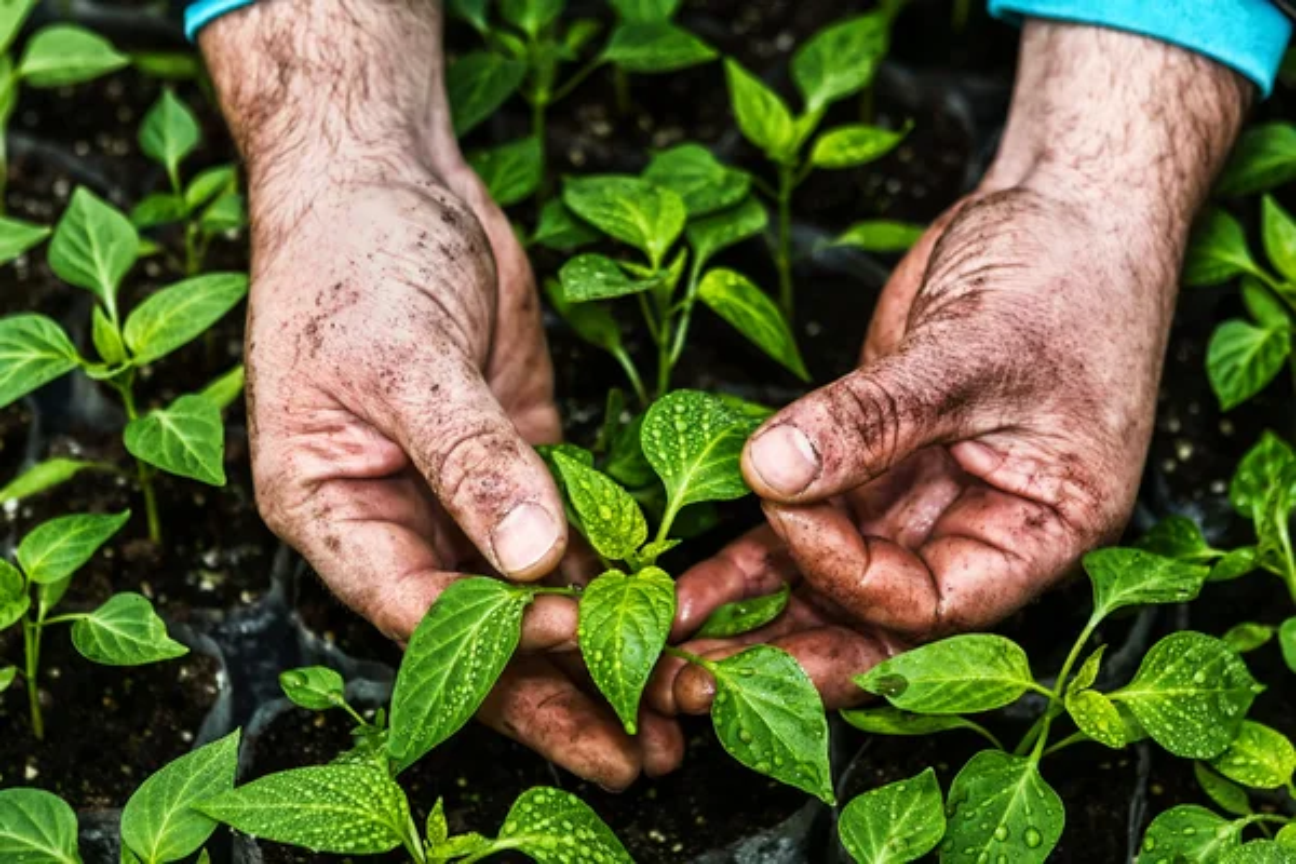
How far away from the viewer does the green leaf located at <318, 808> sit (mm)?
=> 693 millimetres
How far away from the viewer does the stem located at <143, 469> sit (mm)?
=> 835 millimetres
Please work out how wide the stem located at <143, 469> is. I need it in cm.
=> 0.4 centimetres
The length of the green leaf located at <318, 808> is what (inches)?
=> 2.2 inches
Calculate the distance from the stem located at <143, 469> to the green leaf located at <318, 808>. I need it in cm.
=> 18.3 centimetres
